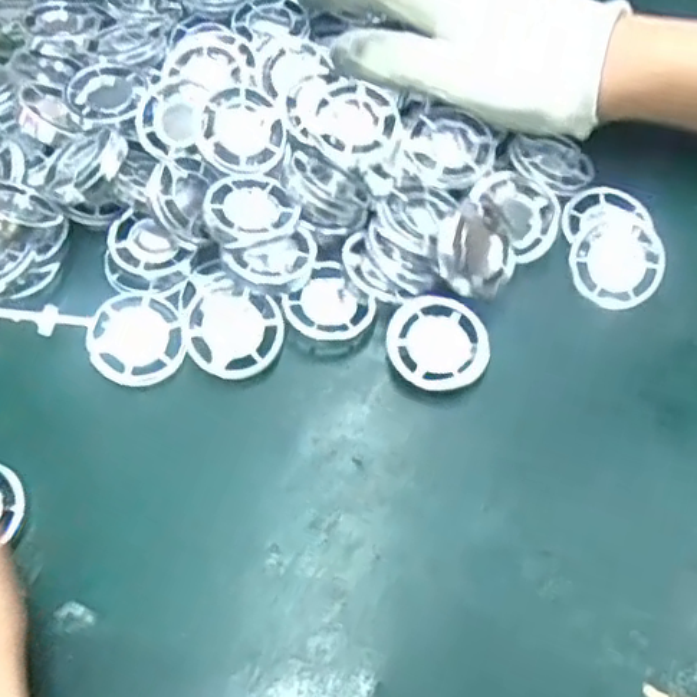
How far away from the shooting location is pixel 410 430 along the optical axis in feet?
1.14

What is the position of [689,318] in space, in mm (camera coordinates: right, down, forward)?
(143, -13, 373)

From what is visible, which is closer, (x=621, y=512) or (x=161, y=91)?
(x=621, y=512)

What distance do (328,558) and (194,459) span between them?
65 mm

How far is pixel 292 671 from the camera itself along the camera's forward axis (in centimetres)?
30.4

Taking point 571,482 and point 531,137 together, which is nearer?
point 571,482

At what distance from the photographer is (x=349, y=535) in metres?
0.33

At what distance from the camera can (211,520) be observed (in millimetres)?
330

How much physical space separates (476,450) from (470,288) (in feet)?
0.21

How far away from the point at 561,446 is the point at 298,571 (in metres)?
0.11

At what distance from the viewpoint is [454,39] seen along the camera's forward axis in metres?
0.39

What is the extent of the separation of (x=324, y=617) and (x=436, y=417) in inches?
3.53

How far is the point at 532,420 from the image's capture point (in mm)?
352

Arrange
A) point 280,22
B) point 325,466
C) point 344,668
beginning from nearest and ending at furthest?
point 344,668, point 325,466, point 280,22

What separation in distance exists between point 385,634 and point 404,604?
0.50 inches

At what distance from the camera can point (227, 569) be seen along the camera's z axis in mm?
321

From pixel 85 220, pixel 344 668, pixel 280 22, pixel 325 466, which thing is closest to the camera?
pixel 344 668

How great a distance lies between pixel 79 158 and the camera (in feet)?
1.21

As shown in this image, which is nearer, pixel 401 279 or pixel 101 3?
pixel 401 279

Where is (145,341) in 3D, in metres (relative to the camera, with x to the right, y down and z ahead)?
(-0.082, -0.003, 0.354)

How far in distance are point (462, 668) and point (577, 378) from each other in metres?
0.12

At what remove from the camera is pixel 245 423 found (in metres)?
0.35

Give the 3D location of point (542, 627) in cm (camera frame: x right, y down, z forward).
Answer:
(6.9, 9.9, 31.4)
